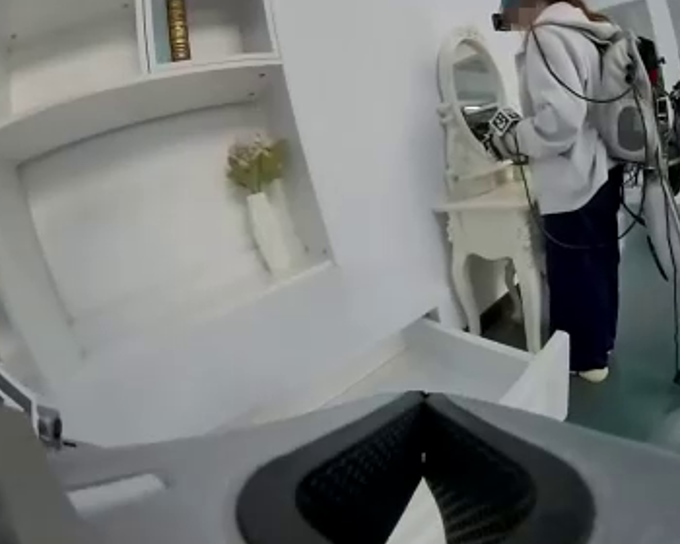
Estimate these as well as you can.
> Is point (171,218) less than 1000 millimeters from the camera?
yes
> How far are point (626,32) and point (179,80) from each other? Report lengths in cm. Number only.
115.8
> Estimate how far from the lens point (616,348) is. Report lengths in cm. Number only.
90.9
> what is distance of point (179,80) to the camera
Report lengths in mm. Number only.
556
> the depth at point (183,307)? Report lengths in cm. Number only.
77.7
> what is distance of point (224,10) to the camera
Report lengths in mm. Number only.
716
